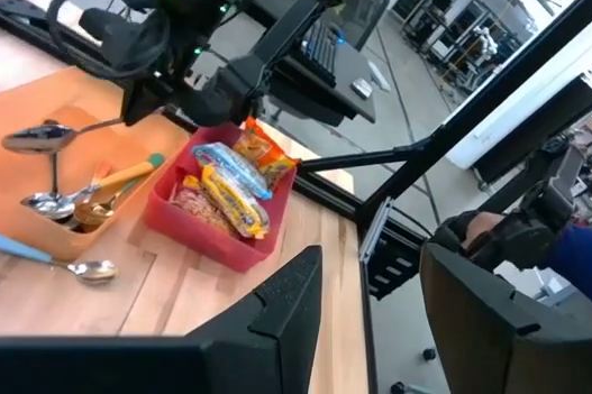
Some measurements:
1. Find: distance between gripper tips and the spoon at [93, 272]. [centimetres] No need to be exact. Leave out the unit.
44
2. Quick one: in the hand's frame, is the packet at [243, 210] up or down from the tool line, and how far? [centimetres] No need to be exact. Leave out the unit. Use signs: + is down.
15
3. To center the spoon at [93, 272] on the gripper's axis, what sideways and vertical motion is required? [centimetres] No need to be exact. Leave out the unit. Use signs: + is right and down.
(-30, 17)
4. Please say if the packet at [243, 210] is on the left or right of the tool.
left
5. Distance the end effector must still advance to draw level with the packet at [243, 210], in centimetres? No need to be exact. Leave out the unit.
40
